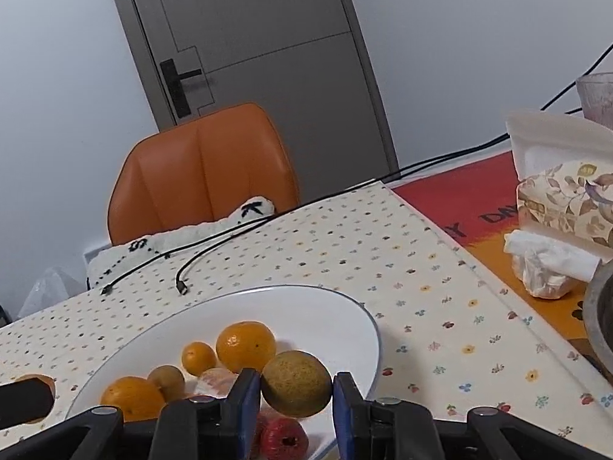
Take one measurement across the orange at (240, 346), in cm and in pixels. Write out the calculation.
Real size ≈ 4.0 cm
Edge pixels: (216, 349), (275, 344)
Apparent size = √((275 − 216)² + (349 − 344)²) = 59 px
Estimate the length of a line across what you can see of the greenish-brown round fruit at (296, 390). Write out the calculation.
Real size ≈ 2.0 cm
Edge pixels: (296, 351), (296, 417)
Apparent size = 417 − 351 = 66 px
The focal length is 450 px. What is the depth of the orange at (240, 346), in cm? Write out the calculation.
Distance from the camera = focal length × real size / apparent size = 450 × 4.0 / 59 = 30.5 cm
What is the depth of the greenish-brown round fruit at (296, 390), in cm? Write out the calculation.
Distance from the camera = focal length × real size / apparent size = 450 × 2.0 / 66 = 13.6 cm
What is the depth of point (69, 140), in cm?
160.5
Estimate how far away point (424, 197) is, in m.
0.53
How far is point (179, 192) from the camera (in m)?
1.01
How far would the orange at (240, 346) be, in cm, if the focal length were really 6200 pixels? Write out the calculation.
Distance from the camera = focal length × real size / apparent size = 6200 × 4.0 / 59 = 420.3 cm
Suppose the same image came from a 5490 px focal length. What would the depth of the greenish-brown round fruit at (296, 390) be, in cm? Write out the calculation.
Distance from the camera = focal length × real size / apparent size = 5490 × 2.0 / 66 = 166.4 cm
